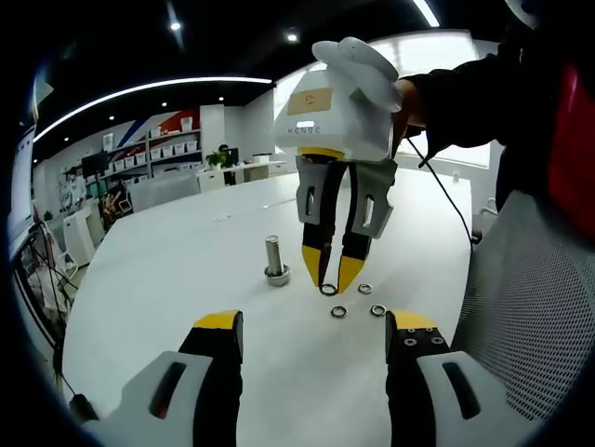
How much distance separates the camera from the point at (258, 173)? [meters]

Approx. 3.494 meters

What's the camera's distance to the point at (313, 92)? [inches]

Approx. 3.5 inches

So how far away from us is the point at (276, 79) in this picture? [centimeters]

Approx. 376.2 centimeters

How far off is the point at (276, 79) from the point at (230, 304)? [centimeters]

Approx. 516.1 centimeters

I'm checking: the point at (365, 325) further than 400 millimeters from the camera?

No

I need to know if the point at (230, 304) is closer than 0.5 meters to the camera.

Yes

